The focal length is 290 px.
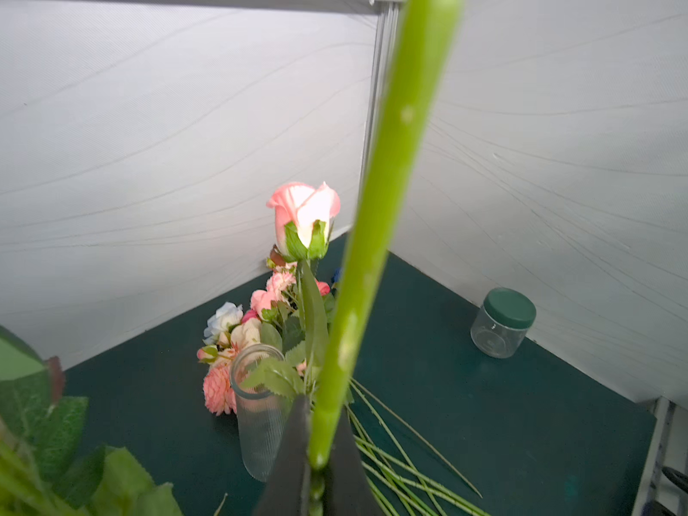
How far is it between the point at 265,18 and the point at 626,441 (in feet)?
2.93

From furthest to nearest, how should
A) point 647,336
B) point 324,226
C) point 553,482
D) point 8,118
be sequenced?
point 647,336
point 553,482
point 8,118
point 324,226

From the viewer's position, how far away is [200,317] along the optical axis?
0.62 m

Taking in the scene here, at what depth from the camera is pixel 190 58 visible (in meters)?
0.43

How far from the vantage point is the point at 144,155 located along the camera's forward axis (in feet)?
1.43

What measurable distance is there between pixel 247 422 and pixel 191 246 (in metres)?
0.37

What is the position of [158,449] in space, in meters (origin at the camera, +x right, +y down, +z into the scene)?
(-0.290, 0.280, 0.427)

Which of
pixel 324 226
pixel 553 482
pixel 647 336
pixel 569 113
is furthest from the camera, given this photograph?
pixel 647 336

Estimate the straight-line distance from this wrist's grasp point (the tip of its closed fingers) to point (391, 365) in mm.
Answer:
517

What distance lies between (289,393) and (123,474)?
0.10 meters

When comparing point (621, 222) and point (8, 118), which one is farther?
point (621, 222)

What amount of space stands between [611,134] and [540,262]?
0.24 meters

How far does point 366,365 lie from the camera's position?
57.6cm

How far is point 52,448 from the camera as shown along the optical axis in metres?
0.11

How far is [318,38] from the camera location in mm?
581

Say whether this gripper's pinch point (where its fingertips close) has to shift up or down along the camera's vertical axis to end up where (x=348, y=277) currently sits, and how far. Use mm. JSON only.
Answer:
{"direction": "up", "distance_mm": 45}

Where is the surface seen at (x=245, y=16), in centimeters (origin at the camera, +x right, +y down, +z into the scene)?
(-16.9, -38.3, 46.4)

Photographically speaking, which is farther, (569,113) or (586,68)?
(569,113)

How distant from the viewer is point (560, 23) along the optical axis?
0.49 m

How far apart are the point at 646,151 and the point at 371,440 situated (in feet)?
1.92

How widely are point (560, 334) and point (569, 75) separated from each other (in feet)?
1.55

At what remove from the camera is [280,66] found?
0.55 meters

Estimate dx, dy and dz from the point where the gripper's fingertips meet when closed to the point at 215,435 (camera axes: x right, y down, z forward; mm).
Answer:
(-198, 220, 355)

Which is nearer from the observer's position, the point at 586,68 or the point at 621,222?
the point at 586,68

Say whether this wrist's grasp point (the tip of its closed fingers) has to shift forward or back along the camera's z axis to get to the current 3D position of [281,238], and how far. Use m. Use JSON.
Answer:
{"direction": "forward", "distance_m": 0.123}

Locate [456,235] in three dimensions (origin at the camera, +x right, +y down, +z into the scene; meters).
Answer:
(0.279, -0.054, 0.772)

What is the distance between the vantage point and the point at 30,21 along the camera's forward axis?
0.29 metres
